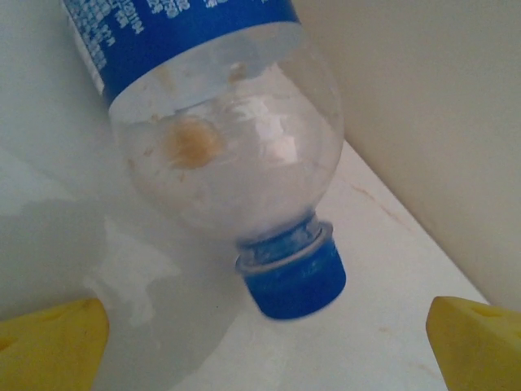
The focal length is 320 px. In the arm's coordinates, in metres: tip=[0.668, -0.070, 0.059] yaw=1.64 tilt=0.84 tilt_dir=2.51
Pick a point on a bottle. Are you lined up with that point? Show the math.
Bottle: at (217, 89)
Going straight down, the gripper lands at: (266, 314)
Error right in the picture ~ -0.028 m
Error up in the picture ~ 0.052 m
Picture right, in the arm's axes = (cos(yaw), sin(yaw)) = (cos(1.64), sin(1.64)) = (-0.069, 0.998)
Picture up, in the arm's axes = (-sin(yaw), cos(yaw)) = (-0.998, -0.069)
Move = error right * picture right + error up * picture up = -0.028 * (-0.069, 0.998) + 0.052 * (-0.998, -0.069) = (-0.050, -0.032) m
New position = tip + move = (0.668, -0.070) + (-0.050, -0.032) = (0.618, -0.102) m
Length of the move = sqrt((-0.050)**2 + (-0.032)**2) = 0.059 m
Lined up (within 0.02 m)? 0.059 >= 0.02, so no
